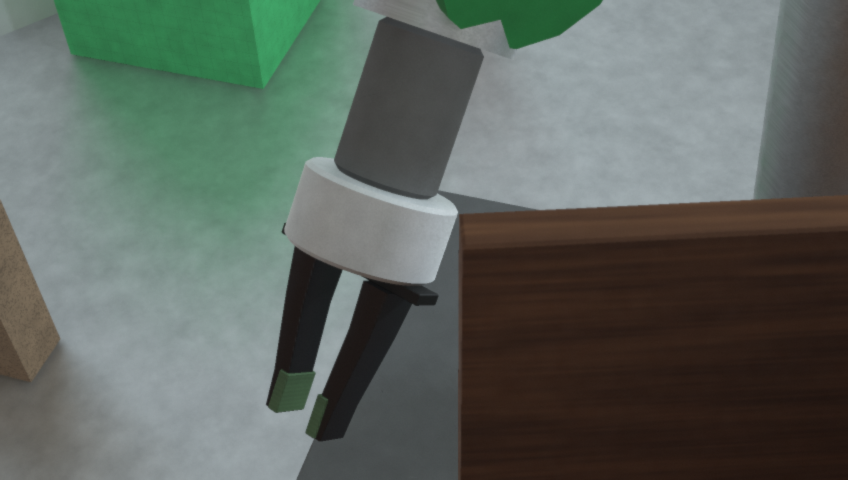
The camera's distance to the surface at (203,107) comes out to 2497 mm.
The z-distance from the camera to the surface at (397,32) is 487 mm.
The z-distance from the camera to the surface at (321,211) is 493 mm.
